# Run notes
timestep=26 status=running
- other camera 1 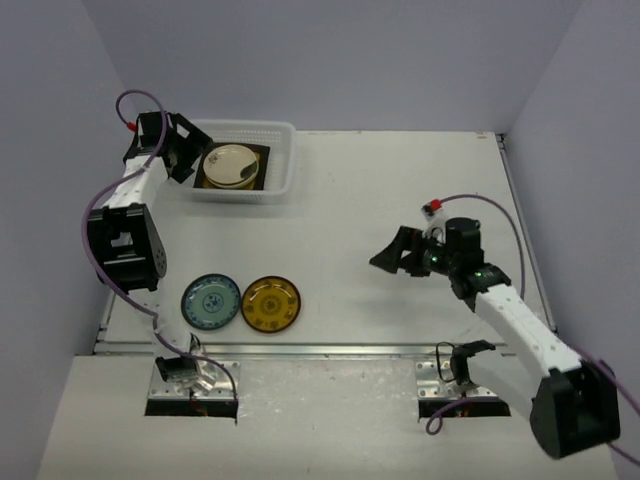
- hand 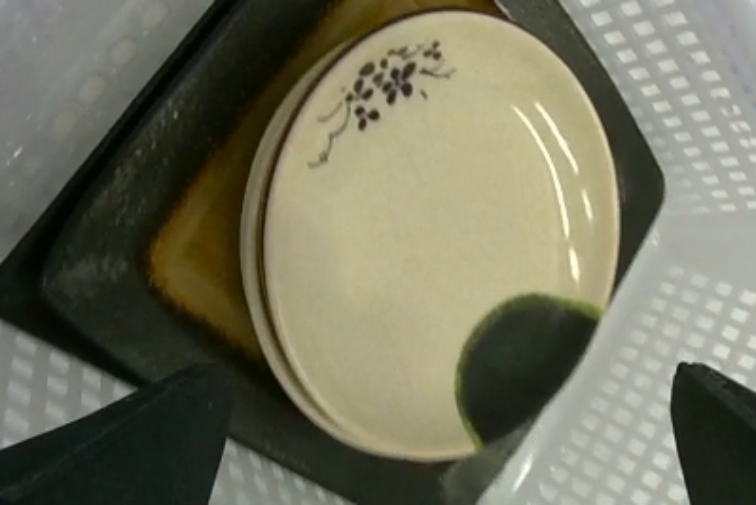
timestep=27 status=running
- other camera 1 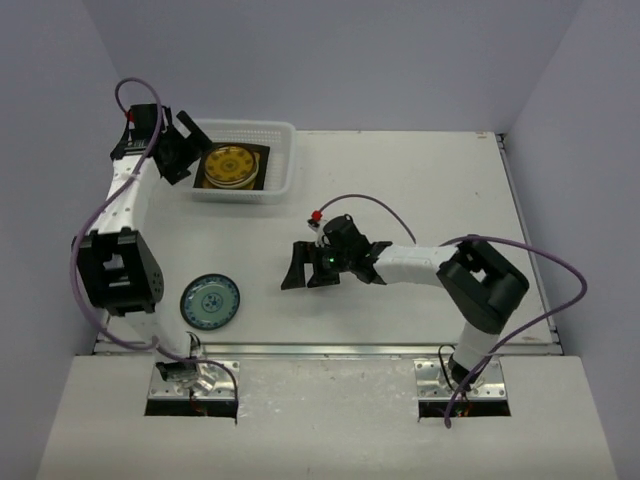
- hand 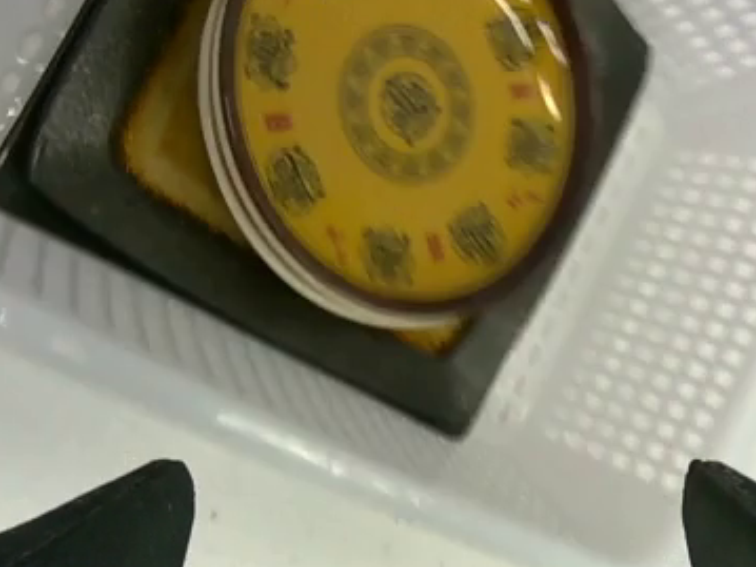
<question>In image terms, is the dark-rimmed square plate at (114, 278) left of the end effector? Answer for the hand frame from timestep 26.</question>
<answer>yes</answer>
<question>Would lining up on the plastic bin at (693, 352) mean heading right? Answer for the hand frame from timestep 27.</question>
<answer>yes</answer>
